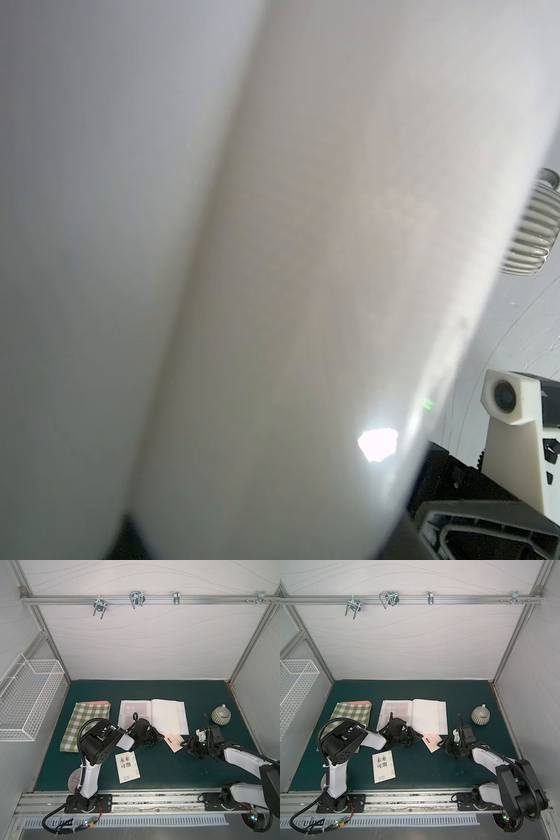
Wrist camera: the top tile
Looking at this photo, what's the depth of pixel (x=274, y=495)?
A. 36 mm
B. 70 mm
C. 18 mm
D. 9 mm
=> B. 70 mm
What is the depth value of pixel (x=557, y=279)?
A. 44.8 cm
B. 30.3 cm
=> A. 44.8 cm
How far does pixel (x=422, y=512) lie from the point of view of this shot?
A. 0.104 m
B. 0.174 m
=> B. 0.174 m
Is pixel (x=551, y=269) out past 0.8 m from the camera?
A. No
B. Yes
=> A. No
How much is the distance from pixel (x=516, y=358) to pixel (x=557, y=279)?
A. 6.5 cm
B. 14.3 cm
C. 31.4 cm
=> B. 14.3 cm
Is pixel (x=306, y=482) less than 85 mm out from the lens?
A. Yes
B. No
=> A. Yes
